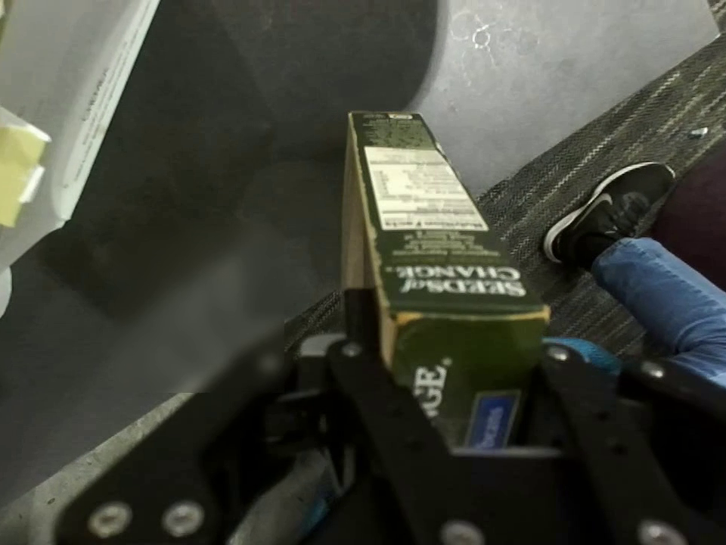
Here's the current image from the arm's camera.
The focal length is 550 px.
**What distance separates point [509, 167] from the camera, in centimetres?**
about 31.5 centimetres

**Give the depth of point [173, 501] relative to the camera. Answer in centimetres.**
about 8.0 centimetres

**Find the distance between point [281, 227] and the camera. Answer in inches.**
about 12.5 inches

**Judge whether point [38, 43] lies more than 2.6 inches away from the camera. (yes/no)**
yes

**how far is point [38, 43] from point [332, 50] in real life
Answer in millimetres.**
about 154 millimetres

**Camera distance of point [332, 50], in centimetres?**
about 28.4 centimetres

